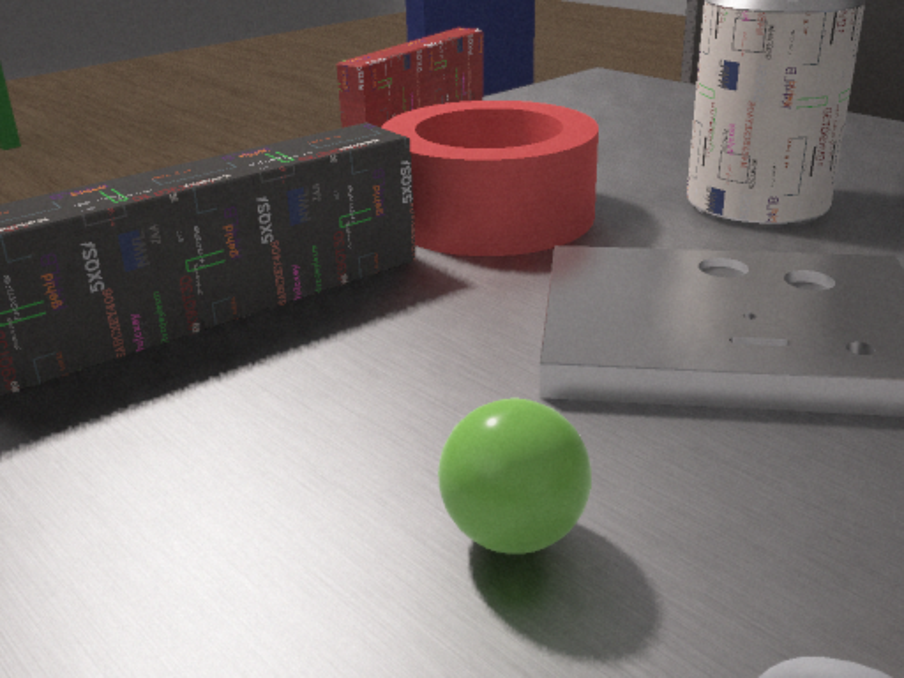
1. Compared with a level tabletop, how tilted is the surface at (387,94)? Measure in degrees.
90
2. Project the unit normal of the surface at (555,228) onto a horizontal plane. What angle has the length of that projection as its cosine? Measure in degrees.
0
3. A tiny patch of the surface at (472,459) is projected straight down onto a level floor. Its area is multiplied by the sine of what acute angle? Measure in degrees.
39
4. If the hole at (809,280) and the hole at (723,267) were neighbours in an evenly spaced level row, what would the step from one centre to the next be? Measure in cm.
3
